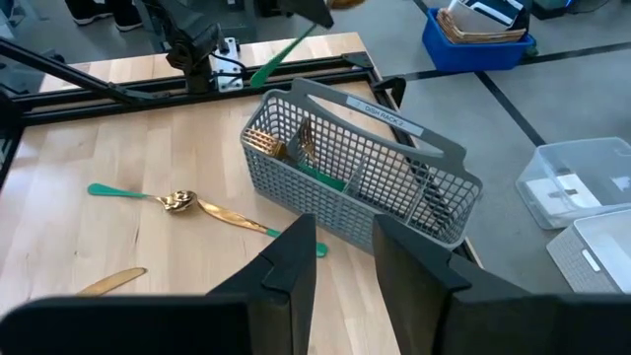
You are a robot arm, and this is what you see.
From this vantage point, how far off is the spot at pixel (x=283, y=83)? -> The camera is 703mm from the spot at pixel (x=283, y=83).
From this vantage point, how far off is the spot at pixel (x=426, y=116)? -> The camera is 1858mm from the spot at pixel (x=426, y=116).
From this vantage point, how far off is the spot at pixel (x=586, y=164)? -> The camera is 1545mm from the spot at pixel (x=586, y=164).
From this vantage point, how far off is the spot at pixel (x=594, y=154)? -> The camera is 1498mm from the spot at pixel (x=594, y=154).
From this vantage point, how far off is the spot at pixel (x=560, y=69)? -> The camera is 2152mm from the spot at pixel (x=560, y=69).
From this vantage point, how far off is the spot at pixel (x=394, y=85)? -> The camera is 692mm from the spot at pixel (x=394, y=85).
